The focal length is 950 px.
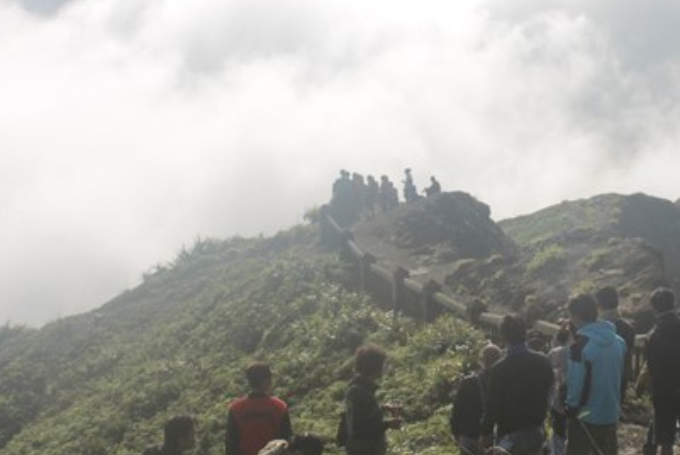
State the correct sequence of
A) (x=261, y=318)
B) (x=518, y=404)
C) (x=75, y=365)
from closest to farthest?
(x=518, y=404) < (x=261, y=318) < (x=75, y=365)

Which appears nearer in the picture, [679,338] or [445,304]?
[679,338]

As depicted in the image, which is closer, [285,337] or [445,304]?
[445,304]

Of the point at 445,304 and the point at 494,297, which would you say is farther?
the point at 494,297

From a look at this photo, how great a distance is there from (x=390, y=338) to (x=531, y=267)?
21.3ft

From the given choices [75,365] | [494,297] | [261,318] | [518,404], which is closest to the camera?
[518,404]

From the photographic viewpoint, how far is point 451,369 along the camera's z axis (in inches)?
642

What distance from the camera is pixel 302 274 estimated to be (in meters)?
35.0

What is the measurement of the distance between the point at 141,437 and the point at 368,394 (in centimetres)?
1565

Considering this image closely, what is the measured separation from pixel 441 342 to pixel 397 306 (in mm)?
6373

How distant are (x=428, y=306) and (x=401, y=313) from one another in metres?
2.65

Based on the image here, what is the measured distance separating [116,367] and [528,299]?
1794 centimetres

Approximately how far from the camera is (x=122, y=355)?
35.9 metres

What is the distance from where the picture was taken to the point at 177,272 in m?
54.7

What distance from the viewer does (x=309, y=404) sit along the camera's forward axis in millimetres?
19727

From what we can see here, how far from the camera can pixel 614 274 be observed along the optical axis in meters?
23.6

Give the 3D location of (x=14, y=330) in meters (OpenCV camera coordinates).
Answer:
(-17.37, 5.48, 51.60)

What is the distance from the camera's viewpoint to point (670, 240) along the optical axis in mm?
34116

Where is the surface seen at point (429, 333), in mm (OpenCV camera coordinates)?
(1813, 2137, 19085)

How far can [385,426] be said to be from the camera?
28.5ft

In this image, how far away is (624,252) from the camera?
25.3 m

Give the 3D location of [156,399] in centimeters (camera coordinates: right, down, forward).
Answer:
(-497, 468, 2617)

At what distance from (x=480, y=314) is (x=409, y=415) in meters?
2.08
